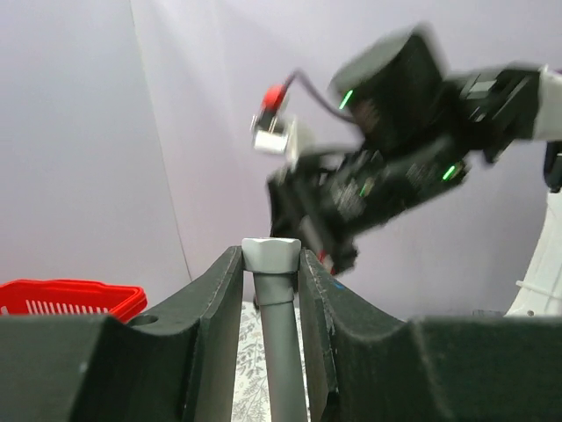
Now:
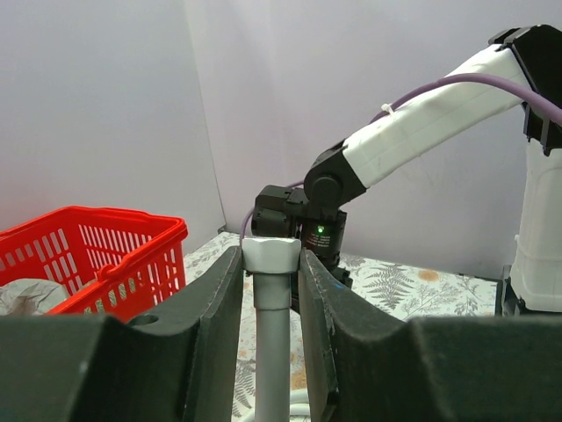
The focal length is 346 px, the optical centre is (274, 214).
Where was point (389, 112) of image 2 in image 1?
moved
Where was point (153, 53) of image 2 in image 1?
[112, 119]
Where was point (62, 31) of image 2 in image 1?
[17, 101]
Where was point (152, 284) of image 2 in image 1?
hidden
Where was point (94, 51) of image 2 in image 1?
[50, 119]
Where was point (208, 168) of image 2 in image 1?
[172, 230]
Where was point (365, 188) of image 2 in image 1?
moved
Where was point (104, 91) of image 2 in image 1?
[61, 158]
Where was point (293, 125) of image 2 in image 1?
[256, 183]
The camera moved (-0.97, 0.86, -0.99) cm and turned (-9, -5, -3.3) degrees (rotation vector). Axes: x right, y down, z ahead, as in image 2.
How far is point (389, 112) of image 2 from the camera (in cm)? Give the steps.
Match in image 1: it moved, so can't triangulate
Estimated depth ≈ 37.8 cm
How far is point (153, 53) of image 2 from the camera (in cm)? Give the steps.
Match in image 1: (112, 119)
Lens distortion: small
Without the rotation = (112, 119) rotated by (9, 5, 3.3) degrees = (147, 53)
Shift in x = 147 − 153 = -6 px, too small to triangulate
Estimated depth ≈ 79.2 cm
